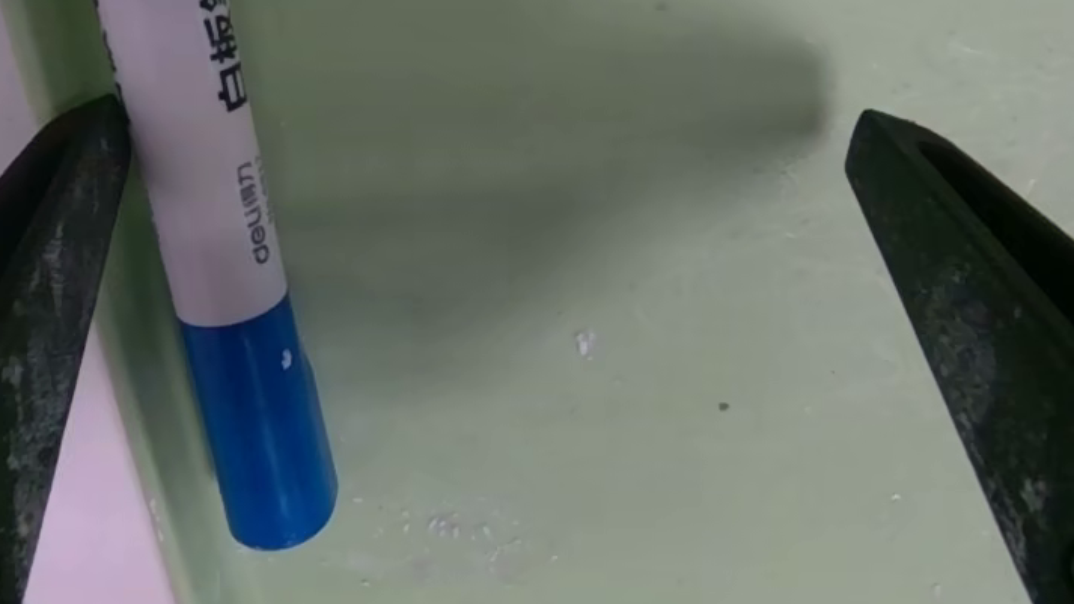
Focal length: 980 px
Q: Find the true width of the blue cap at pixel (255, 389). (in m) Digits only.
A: 0.016
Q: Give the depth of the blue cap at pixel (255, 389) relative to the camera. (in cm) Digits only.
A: 13.4
